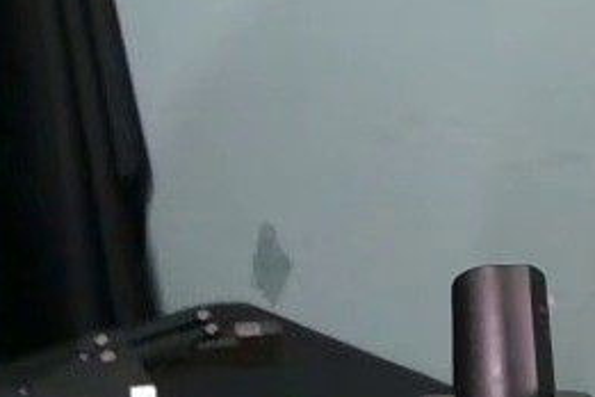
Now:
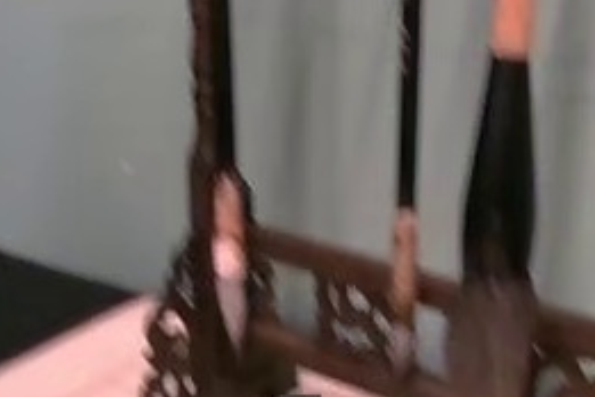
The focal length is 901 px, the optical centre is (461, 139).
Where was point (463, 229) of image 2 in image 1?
out of view
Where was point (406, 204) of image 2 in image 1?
out of view
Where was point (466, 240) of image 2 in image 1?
out of view
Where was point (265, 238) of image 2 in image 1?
out of view
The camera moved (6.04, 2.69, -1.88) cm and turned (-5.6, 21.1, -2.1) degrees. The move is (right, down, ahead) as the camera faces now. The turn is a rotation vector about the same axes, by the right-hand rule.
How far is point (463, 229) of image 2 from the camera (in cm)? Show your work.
Same point in image 1: out of view, so can't triangulate
Depth by eye ≈ 29.7 cm
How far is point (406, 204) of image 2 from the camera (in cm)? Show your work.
Same point in image 1: out of view, so can't triangulate
Depth by eye ≈ 32.4 cm
